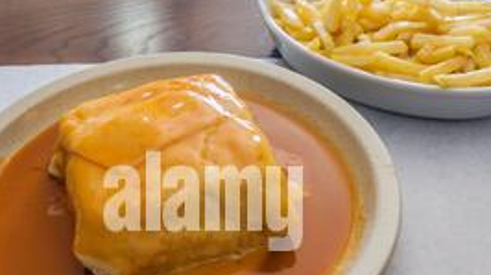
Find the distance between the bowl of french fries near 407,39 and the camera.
0.685 m.
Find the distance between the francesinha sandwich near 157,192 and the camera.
0.545 m.
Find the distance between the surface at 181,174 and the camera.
0.552 m.
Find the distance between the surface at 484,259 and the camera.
0.578 m.
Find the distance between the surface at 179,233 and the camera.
0.551 m.
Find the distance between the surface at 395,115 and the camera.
0.683 m.
